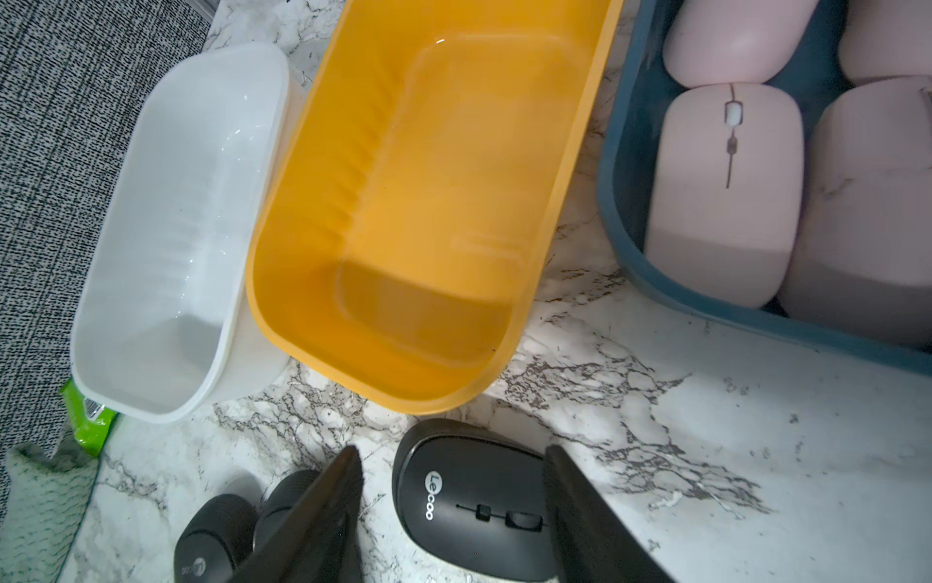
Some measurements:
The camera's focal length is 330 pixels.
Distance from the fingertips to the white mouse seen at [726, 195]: 6.3 inches.
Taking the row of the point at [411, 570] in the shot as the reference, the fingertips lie above it.
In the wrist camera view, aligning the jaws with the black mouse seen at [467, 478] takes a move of 0.2 inches right and 2.6 inches down.
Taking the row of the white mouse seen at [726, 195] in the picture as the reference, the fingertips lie below it.
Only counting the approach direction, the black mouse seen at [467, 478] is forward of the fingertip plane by 1.7 inches.
